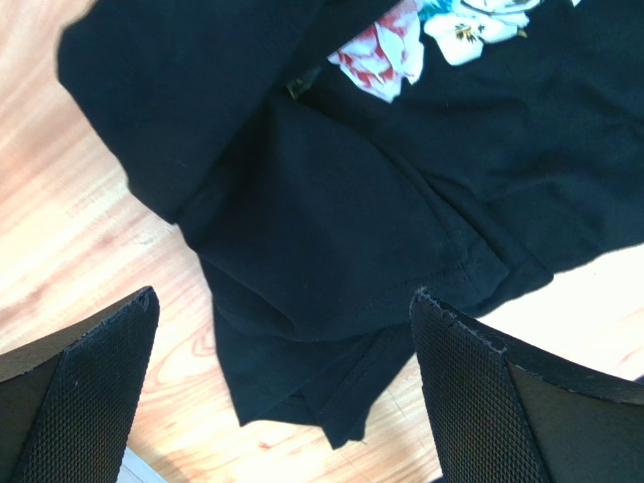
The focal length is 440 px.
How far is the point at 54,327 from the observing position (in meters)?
0.241

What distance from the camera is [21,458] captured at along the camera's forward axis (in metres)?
0.069

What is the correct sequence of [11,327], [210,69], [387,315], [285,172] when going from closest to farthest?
[210,69], [285,172], [387,315], [11,327]

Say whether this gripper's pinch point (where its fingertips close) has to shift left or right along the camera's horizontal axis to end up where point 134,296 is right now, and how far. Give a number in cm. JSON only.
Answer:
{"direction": "left", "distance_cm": 4.5}

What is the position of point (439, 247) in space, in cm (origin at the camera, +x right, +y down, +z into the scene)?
(5.3, 0.3, 20.3)

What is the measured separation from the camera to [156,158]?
156 millimetres

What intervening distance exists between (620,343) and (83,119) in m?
0.329

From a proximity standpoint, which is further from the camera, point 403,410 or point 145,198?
point 403,410

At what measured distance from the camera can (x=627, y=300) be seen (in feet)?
0.870

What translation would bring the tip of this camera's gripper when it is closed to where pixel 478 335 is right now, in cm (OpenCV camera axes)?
(5.0, 0.2, -4.2)

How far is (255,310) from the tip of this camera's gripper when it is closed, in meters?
0.071

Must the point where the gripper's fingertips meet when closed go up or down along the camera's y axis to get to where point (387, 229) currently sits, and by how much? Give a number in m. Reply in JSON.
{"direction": "up", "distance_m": 0.026}

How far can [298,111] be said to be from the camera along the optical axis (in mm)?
186

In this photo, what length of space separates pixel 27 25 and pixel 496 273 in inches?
9.96

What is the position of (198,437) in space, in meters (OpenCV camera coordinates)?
(-0.080, 0.126, 0.271)

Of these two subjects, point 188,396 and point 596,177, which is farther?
point 188,396

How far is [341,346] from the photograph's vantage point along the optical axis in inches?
9.44

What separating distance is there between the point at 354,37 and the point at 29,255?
0.205 metres

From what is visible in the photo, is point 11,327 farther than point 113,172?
Yes

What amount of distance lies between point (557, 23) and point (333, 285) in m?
0.157

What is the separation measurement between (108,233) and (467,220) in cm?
18.6

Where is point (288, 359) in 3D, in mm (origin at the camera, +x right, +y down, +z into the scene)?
(-19, 66, 242)

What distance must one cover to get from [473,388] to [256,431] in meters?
0.207

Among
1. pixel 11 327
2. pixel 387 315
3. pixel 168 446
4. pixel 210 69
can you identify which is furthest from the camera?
pixel 168 446

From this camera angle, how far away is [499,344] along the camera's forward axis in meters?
0.101

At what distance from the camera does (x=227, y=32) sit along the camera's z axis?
148 mm

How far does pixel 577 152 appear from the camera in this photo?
227mm
